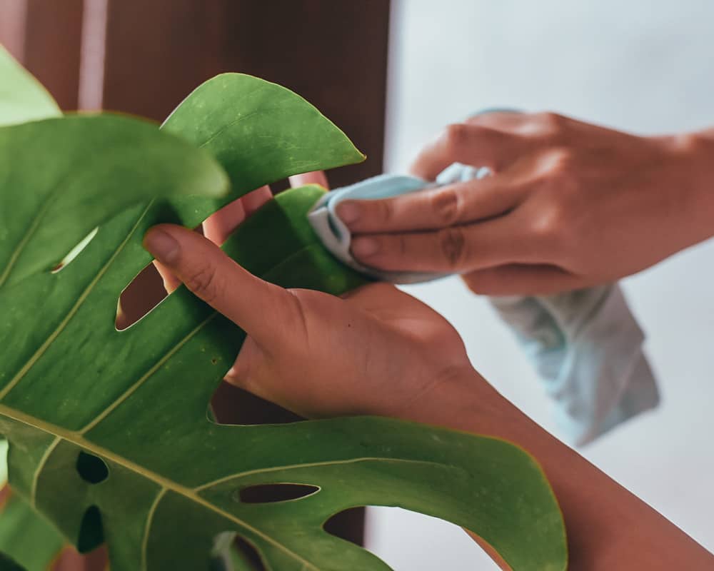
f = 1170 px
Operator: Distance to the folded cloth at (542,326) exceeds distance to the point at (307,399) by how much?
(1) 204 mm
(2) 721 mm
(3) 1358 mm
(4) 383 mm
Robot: (1)
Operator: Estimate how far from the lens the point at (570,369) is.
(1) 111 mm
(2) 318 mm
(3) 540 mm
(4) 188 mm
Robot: (3)
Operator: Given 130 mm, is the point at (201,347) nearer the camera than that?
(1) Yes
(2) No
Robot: (2)
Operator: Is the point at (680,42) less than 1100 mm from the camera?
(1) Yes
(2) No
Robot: (1)
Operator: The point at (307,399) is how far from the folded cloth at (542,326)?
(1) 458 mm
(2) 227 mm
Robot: (2)
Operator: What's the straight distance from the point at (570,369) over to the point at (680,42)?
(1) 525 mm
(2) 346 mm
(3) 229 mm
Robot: (3)
